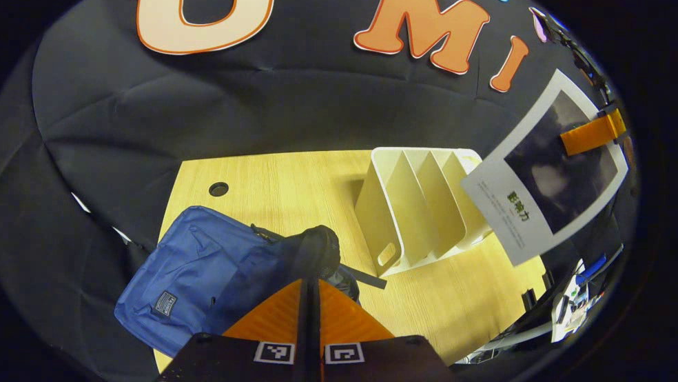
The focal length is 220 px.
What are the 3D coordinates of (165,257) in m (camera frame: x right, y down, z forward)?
(-0.293, 0.131, 0.275)

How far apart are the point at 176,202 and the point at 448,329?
31.73 inches

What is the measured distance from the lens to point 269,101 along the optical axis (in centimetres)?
49.2

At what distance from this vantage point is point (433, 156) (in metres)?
0.524

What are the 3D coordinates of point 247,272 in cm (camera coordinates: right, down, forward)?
(-14.1, 14.8, 30.4)

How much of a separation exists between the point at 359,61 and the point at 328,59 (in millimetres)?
75

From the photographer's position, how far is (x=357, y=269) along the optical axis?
0.466 meters

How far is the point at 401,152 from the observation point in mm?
502

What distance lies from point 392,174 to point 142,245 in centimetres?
103.2

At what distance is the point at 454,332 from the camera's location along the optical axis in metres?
0.366

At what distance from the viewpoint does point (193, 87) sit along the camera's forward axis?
1.253 feet

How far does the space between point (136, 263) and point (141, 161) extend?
0.505 m

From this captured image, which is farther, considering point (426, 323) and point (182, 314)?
point (426, 323)

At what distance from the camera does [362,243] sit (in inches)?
20.48

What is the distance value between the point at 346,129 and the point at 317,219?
0.323 metres

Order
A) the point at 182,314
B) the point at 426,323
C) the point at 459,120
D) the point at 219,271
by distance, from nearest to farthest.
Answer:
1. the point at 182,314
2. the point at 219,271
3. the point at 426,323
4. the point at 459,120

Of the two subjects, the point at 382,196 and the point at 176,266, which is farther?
the point at 382,196

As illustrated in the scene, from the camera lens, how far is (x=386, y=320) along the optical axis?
380mm

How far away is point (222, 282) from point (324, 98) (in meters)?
0.519

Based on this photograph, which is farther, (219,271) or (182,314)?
(219,271)

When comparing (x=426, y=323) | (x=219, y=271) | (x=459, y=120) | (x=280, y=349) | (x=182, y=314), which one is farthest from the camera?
(x=459, y=120)

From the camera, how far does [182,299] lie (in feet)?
0.778

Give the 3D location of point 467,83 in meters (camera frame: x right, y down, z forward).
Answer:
(0.434, -0.387, 0.547)
